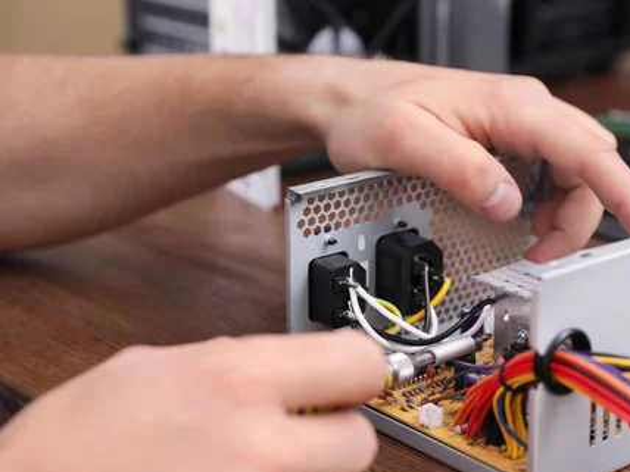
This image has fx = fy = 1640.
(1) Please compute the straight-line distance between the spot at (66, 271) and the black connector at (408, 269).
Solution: Approx. 229 mm.
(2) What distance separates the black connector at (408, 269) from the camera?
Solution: Approx. 707 mm.
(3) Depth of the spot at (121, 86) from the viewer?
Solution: Approx. 829 mm.
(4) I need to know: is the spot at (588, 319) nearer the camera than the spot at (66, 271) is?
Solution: Yes.
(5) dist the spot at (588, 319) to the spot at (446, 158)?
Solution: Approx. 139 mm.
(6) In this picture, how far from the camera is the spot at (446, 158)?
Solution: Approx. 709 mm.
